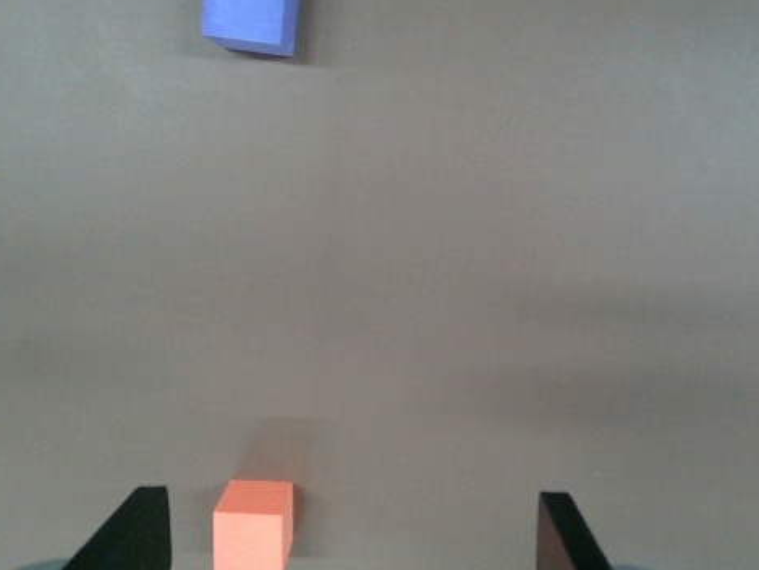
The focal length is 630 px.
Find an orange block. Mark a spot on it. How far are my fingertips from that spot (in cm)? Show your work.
Where the fingertips would meet: at (359, 502), depth ≈ 16.4 cm
Orange block: at (254, 507), depth ≈ 55.8 cm
Ahead = object depth - fingertip depth = 55.8 - 16.4 = 39.4 cm
Right of the fingertips ≈ -12.0 cm
Down from the fingertips ≈ 14.9 cm
Distance = sqrt(ahead^2 + right^2 + down^2) = sqrt(39.4^2 + (-12.0)^2 + 14.9^2) = 43.8 cm
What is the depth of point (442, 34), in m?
0.522
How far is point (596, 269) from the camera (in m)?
0.562
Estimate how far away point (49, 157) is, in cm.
53.7
